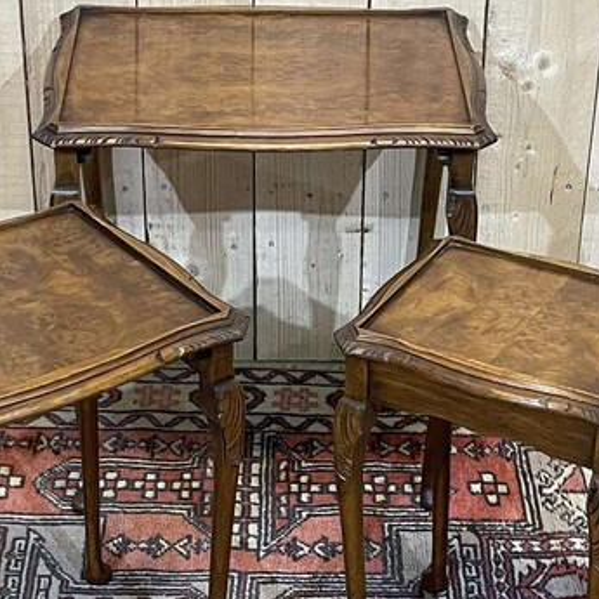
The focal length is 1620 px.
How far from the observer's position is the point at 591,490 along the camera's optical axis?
2130 mm

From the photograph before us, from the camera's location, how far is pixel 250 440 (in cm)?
310

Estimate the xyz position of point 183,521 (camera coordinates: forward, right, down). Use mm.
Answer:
(2878, -208, 398)

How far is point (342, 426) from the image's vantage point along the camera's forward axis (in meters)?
2.31

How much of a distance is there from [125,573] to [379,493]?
1.66 feet

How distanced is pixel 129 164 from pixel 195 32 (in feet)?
1.30

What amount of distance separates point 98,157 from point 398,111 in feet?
1.78

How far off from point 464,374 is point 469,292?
0.75 ft

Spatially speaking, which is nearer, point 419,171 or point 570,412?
point 570,412

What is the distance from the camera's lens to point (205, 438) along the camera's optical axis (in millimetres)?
3111

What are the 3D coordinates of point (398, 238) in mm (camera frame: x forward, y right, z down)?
(3220, 196, -120)

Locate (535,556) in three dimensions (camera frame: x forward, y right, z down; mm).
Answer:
(2809, 411, 447)

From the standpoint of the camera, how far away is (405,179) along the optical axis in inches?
125

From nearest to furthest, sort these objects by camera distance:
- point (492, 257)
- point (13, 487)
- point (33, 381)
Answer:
point (33, 381), point (492, 257), point (13, 487)

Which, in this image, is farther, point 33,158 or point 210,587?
point 33,158

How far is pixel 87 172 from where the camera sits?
271 cm

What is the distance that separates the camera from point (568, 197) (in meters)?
3.18

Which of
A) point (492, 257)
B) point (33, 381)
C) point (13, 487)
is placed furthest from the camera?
point (13, 487)

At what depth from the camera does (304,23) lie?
9.39 feet

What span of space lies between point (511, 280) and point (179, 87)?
2.12 ft

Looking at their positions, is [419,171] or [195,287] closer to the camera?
[195,287]

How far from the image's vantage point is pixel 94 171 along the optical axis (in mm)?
2707

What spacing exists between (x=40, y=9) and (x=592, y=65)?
1.03 metres
